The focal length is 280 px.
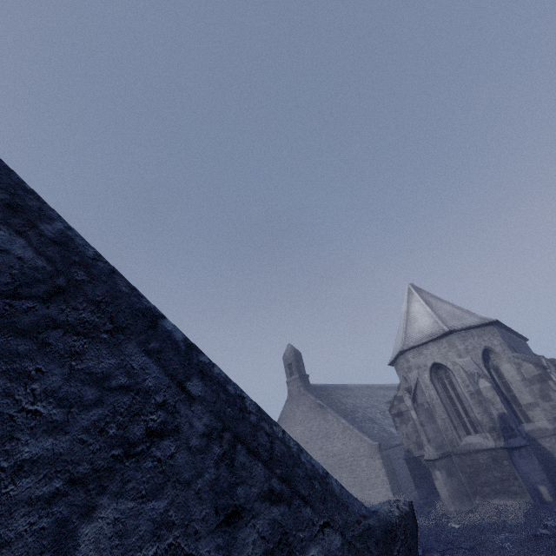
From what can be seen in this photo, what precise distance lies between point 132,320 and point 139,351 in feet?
0.61

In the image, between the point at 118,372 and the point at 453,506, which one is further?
the point at 453,506

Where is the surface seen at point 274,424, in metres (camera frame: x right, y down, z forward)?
(-0.02, 0.98, 1.86)

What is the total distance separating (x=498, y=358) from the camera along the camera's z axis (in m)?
14.4

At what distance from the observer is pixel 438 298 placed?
1805 cm

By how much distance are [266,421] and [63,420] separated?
43.1 inches

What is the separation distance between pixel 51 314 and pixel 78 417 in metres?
0.50

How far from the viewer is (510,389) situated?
13852 mm

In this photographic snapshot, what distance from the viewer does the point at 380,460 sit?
1864cm

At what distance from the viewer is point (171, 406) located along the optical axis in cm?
144

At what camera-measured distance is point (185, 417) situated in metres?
1.45

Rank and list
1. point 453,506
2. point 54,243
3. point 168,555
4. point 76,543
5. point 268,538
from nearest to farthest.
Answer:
point 76,543 < point 168,555 < point 268,538 < point 54,243 < point 453,506

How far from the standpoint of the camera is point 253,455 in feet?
5.12

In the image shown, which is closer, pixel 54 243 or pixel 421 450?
pixel 54 243

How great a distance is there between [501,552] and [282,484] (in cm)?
1125

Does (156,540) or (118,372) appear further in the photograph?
(118,372)

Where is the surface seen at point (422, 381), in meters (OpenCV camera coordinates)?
(7.92, 5.68, 15.22)

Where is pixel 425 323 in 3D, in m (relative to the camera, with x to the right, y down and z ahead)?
(8.77, 2.72, 16.56)

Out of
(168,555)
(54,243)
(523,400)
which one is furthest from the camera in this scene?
(523,400)

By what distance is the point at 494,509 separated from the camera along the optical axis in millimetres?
11375

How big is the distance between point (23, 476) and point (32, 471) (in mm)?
25

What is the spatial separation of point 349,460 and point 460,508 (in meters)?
9.16

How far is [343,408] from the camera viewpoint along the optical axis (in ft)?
80.1
